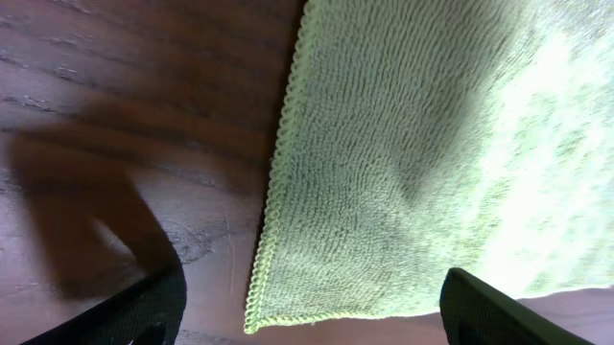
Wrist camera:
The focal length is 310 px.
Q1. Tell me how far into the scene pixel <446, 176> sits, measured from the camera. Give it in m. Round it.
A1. 0.13 m.

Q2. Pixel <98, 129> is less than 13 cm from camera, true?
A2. Yes.

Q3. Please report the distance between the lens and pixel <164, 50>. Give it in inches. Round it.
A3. 3 in.

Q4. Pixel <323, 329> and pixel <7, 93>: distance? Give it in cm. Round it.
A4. 13 cm.

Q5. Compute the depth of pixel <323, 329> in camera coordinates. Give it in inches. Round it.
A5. 5 in.

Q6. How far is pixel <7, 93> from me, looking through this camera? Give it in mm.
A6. 63 mm.

